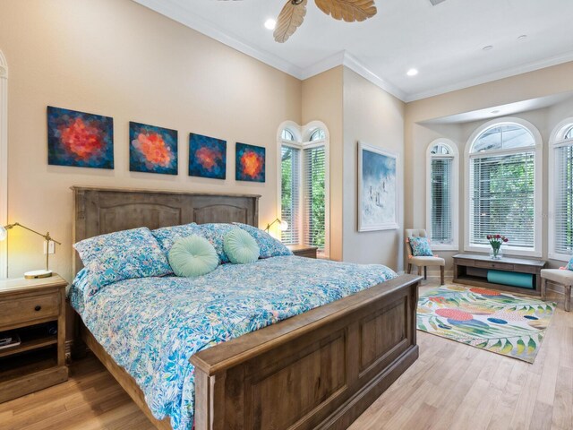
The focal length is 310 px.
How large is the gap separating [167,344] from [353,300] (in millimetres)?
1076

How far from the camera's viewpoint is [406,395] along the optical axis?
212 centimetres

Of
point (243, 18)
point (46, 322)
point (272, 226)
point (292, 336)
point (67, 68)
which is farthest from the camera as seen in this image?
point (272, 226)

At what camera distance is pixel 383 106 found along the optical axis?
511 centimetres

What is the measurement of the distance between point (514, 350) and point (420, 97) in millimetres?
4313

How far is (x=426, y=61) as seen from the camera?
438 centimetres

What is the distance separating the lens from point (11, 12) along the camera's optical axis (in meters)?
2.38

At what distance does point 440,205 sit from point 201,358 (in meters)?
5.75

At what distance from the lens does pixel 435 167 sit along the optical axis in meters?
5.83

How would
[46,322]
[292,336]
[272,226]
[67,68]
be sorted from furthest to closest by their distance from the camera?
[272,226] > [67,68] > [46,322] > [292,336]

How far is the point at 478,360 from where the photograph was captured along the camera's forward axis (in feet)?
8.56

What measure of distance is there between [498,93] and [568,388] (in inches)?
164

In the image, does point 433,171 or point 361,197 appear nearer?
point 361,197

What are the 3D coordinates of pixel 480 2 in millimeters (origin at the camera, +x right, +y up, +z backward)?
(1974, 2166, -3148)

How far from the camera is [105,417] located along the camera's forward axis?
6.14 ft

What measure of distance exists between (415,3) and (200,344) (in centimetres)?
371

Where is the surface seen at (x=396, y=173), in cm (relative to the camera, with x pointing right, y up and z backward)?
(190, 72, -536)

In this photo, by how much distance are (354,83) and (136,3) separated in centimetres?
283

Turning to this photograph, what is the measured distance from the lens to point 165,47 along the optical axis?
10.6 ft

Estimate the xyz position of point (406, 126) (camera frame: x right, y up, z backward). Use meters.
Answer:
(2.20, 1.62, -5.69)

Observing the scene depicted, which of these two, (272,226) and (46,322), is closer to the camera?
(46,322)

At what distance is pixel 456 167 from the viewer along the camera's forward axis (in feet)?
18.8

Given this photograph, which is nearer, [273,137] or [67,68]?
[67,68]
